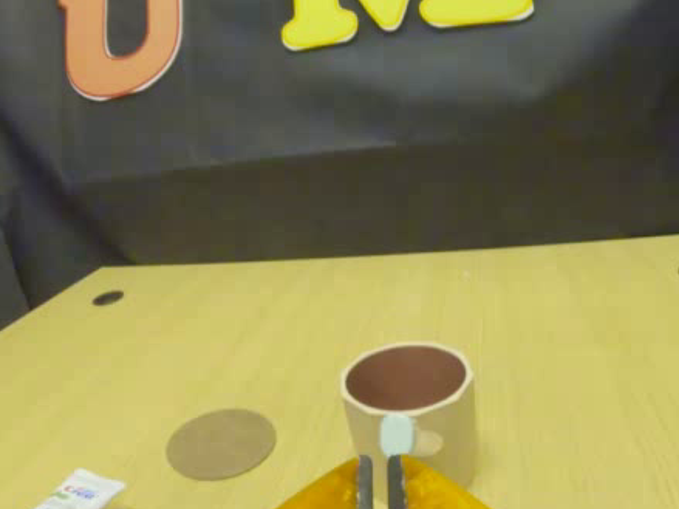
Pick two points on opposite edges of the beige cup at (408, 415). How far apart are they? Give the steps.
Physical size ≈ 6.5 cm
Opposite edges: (348, 418), (472, 412)
Apparent size = √((472 - 348)² + (418 - 412)²) = 124 px
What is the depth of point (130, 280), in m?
0.761
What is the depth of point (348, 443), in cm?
34.8
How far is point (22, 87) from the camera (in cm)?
78.1
